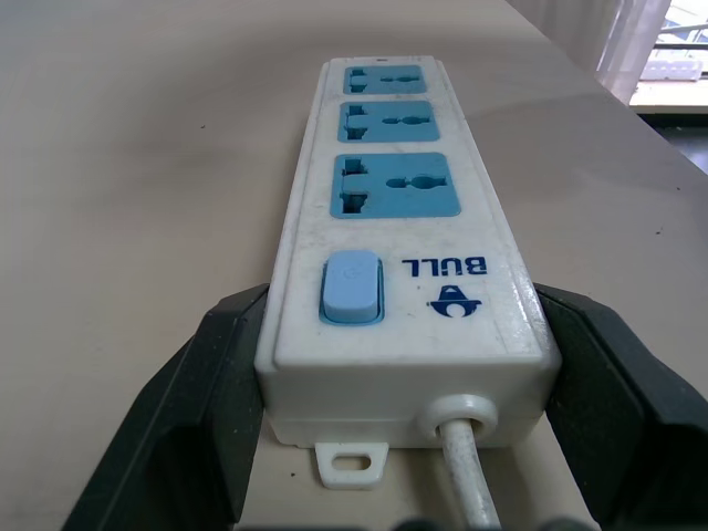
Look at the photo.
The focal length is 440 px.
(1) Give me the direct distance from the spot at x=583, y=187 to the spot at x=299, y=398. Answer in centimeters. A rough figure will do. Digits only.
Solution: 16
(2) Give me the direct distance from the spot at x=599, y=91 to the spot at x=568, y=159. Answer in centimeters. A rough figure will do. Digits only.
Solution: 9
(3) Give me the direct distance from the spot at x=456, y=260 to the spot at x=448, y=154. Answer in centimeters. A rough figure will do. Digits only.
Solution: 5
(4) Camera-to-spot at x=333, y=312 range (centimeters)? A rough figure will do. Digits only.
Solution: 8
(5) How far is the spot at x=448, y=154 from me, looking through this camera (centimeters)? A rough figure will do. Digits only.
Solution: 13
